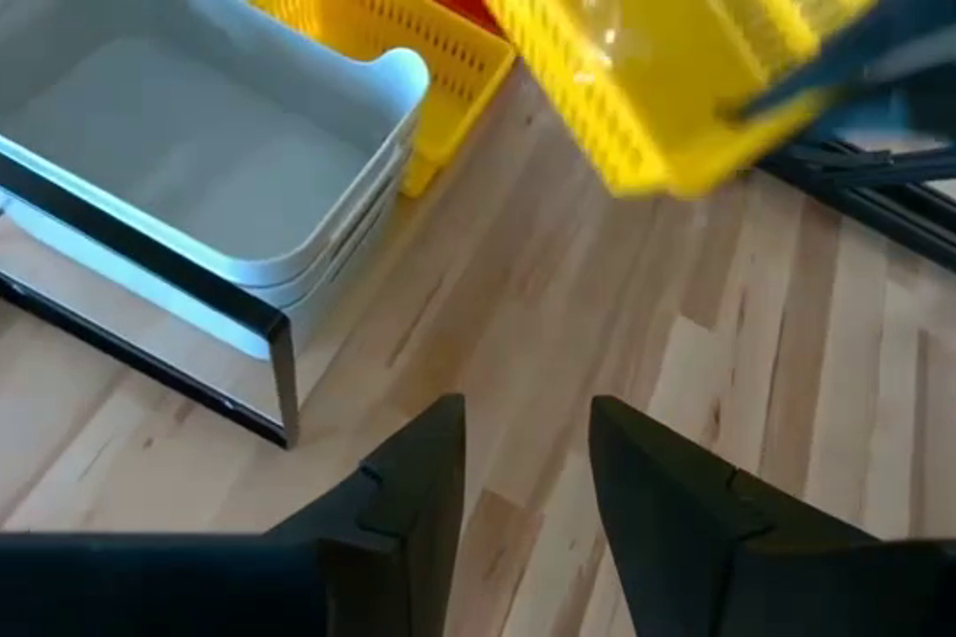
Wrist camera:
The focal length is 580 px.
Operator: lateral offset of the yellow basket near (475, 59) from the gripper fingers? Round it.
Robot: It comes to 2 cm left.
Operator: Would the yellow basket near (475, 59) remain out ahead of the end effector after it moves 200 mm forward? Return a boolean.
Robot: true
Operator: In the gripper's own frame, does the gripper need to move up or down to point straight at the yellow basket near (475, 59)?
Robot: Go up.
